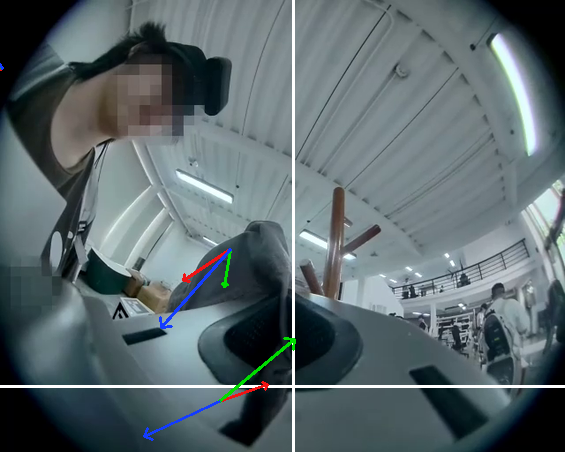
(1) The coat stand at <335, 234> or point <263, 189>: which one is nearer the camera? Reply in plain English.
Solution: Of the coat stand at <335, 234> and point <263, 189>, the lower depth value goes to the coat stand at <335, 234>.
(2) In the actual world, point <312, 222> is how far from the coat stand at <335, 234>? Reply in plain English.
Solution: Between point <312, 222> and the coat stand at <335, 234>, the distance is 7.0ft.
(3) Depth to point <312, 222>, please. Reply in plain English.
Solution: Point <312, 222> has a depth from the camera of 7.7ft.
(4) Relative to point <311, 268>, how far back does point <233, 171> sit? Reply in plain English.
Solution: Relative to the camera, point <233, 171> is deeper than point <311, 268> by 5.9ft.
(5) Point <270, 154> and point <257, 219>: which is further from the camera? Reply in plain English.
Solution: Of point <270, 154> and point <257, 219>, the one farther from the camera is point <257, 219>.
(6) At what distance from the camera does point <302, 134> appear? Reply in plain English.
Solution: From the viewpoint of this photo, point <302, 134> is 4.1ft away.
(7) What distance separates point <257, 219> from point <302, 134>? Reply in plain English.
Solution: The estimated distance from point <302, 134> to point <257, 219> is 6.5ft.
